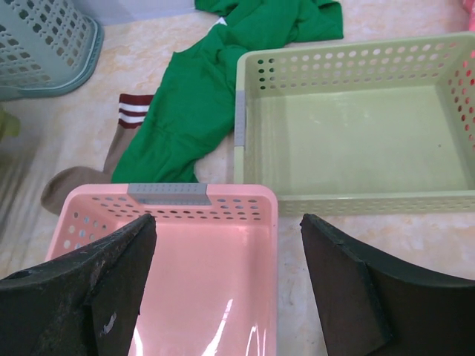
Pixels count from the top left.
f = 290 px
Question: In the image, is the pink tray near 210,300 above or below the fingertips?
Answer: below

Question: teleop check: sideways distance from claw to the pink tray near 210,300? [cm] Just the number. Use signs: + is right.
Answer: -2.5

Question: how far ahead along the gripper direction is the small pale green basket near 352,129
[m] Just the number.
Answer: 0.230

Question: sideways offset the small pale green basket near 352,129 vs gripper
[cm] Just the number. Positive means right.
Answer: +16.3

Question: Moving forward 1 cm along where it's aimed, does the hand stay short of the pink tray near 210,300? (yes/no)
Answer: yes

